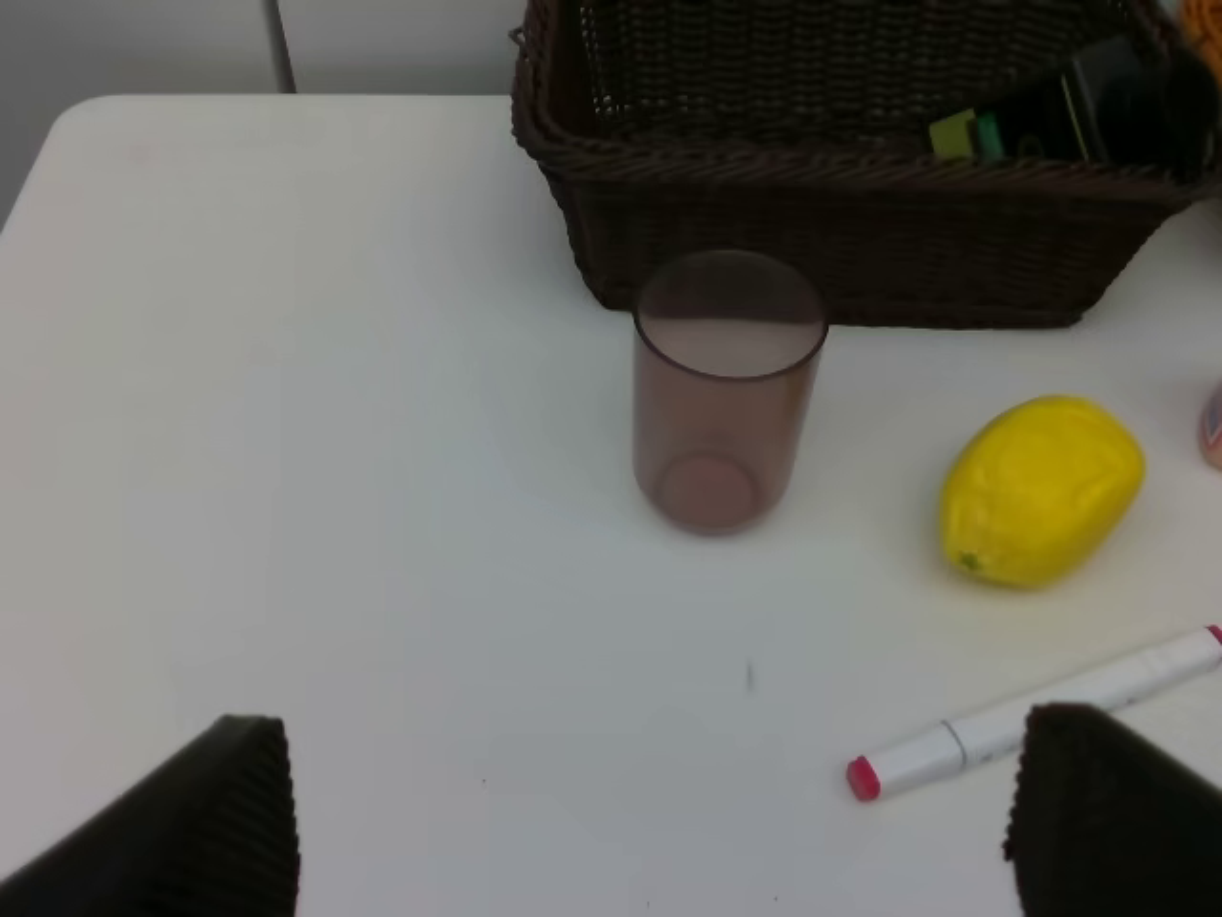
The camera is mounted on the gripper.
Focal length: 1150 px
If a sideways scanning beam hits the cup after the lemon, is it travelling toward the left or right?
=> left
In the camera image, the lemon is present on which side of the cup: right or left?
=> right
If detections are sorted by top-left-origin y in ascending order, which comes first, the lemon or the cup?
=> the cup
